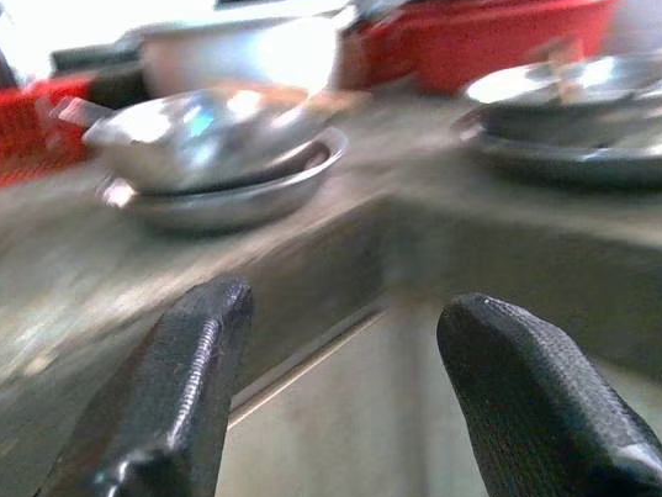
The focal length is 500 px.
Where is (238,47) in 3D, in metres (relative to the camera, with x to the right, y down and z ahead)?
(-0.083, -0.181, 0.444)

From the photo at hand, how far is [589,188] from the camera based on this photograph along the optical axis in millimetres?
288

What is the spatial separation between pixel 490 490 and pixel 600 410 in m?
0.03

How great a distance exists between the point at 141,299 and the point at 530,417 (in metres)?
0.21

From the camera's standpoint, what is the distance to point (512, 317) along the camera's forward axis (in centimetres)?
8.4

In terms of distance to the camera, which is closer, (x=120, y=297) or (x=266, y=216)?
(x=120, y=297)

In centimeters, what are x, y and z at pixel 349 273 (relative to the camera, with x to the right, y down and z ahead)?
(1.2, 1.6, 33.2)

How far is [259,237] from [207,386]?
0.23 metres

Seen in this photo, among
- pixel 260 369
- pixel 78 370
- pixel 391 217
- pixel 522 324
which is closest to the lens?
pixel 522 324

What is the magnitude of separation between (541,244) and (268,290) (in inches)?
5.97

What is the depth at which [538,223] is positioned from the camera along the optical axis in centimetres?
26.8

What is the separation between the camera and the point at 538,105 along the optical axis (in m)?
0.29

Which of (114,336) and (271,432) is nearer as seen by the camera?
(114,336)

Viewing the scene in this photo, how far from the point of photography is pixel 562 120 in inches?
11.42

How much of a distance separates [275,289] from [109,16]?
0.63 meters

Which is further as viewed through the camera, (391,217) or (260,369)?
(391,217)

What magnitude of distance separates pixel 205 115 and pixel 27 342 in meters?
0.20

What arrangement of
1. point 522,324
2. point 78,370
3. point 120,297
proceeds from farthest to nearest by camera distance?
1. point 120,297
2. point 78,370
3. point 522,324

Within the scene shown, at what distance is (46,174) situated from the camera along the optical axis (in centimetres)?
50.7

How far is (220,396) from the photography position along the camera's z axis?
0.07 meters

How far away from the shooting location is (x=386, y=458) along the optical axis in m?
0.42

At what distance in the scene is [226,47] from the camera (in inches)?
17.46

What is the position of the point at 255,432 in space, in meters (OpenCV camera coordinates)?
(-0.047, 0.114, 0.308)
